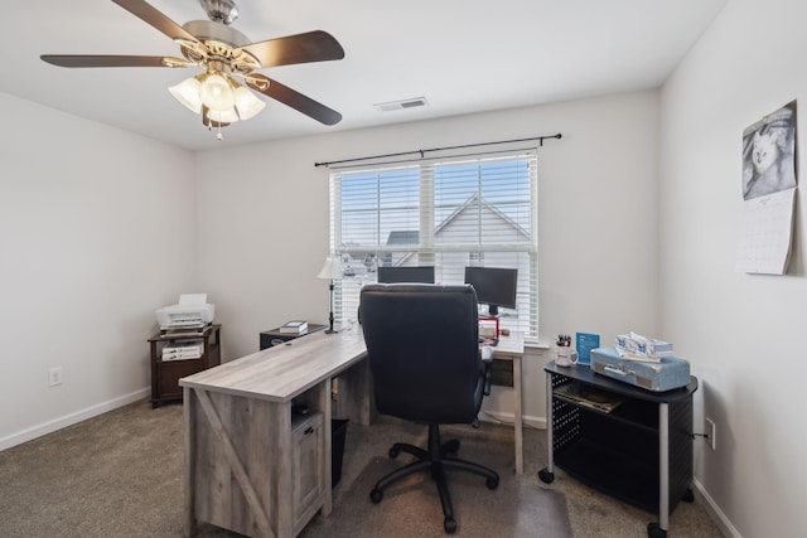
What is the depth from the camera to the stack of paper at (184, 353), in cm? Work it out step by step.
Opposite edges: (161, 354), (203, 351)
Real size across the view: about 38.1 cm
Apparent size = sqrt((203 - 161)^2 + (354 - 351)^2) = 42 px
Focal length: about 340 px
Depth = focal length * real size / apparent size = 340 * 38.1 / 42 = 308.4 cm
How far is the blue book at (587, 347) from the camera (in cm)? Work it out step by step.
Opposite edges: (588, 332), (588, 365)
Real size across the view: about 20.0 cm
Apparent size = 365 - 332 = 33 px
Depth = focal length * real size / apparent size = 340 * 20.0 / 33 = 206.1 cm
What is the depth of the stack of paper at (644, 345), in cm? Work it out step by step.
Opposite edges: (616, 337), (671, 353)
Real size across the view: about 29.5 cm
Apparent size = sqrt((671 - 616)^2 + (353 - 337)^2) = 57 px
Depth = focal length * real size / apparent size = 340 * 29.5 / 57 = 176.0 cm
